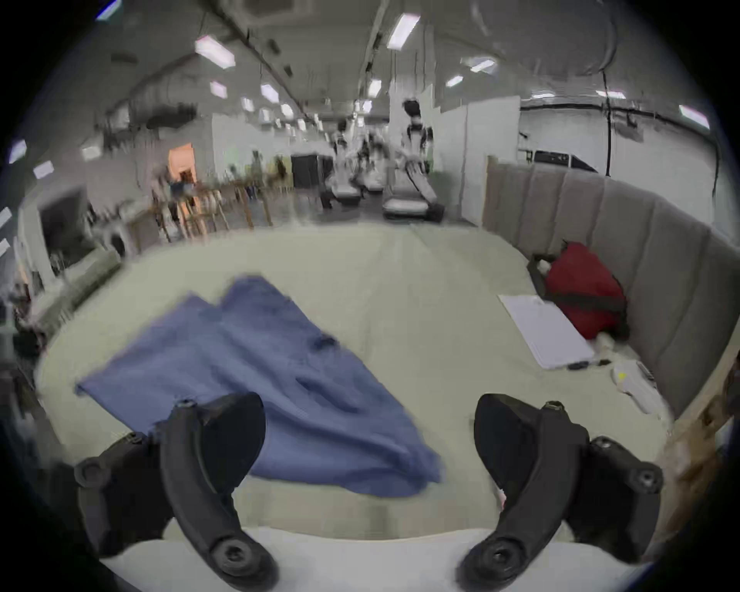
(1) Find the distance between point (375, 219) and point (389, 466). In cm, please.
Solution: 310.2 cm
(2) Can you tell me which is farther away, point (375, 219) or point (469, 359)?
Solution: point (375, 219)
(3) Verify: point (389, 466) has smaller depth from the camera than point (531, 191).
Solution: yes
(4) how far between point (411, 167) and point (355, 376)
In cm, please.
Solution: 244.3 cm
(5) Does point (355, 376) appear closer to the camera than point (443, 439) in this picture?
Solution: no
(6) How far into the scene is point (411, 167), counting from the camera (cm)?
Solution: 212.1 cm
